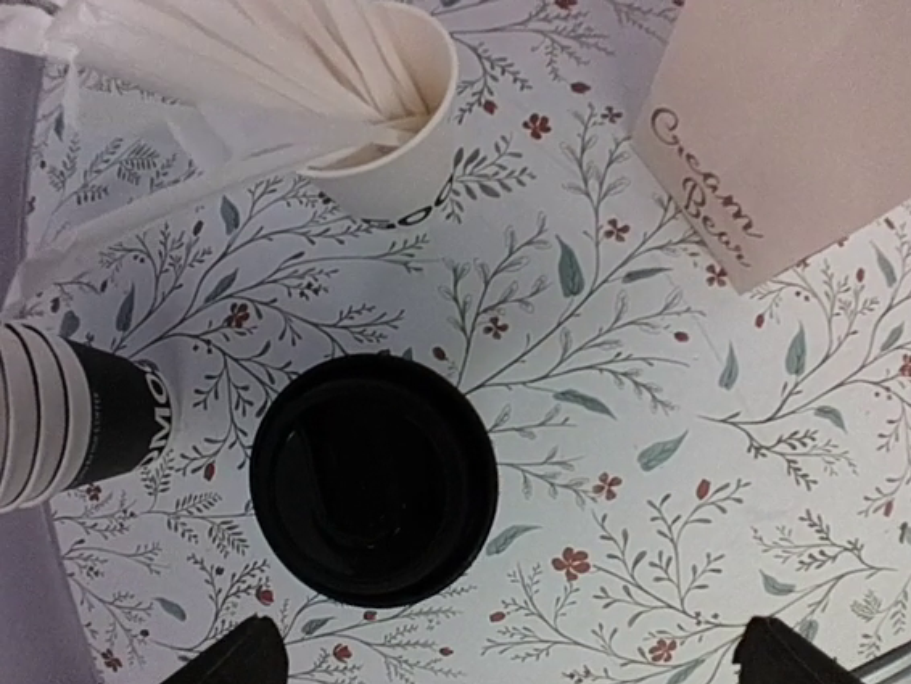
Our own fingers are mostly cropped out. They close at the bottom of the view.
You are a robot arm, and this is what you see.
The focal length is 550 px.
**Question:** How far is the paper bag located at <799, 116> in front of your fingers, counting only the gripper's forward direction?
**Answer:** about 0.127 m

**Question:** For the fingers to point straight at the paper bag located at <799, 116>, how much horizontal and vertical travel is needed?
**Answer:** right 0.103 m / up 0.102 m

